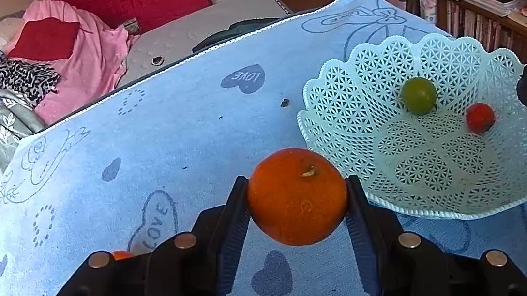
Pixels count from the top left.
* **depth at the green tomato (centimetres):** 26
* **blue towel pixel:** (184,127)
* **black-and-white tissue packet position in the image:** Can't see any black-and-white tissue packet
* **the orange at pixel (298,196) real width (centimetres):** 4
